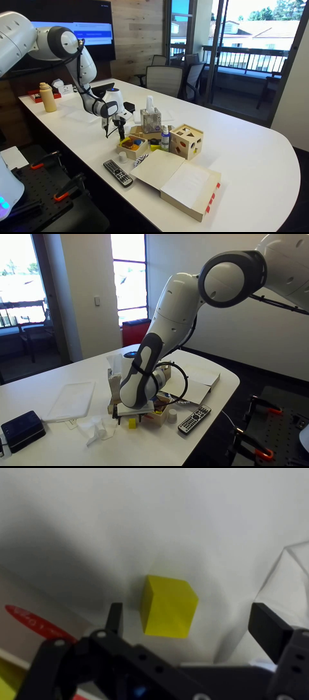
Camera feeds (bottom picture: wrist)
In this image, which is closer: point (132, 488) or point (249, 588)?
Point (132, 488).

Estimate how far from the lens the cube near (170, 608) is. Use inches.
5.1 inches.

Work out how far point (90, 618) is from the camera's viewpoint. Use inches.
6.5 inches.

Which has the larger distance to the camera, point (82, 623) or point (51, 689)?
Point (82, 623).

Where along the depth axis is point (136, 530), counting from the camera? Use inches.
5.7 inches.

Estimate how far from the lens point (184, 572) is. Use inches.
6.4 inches.

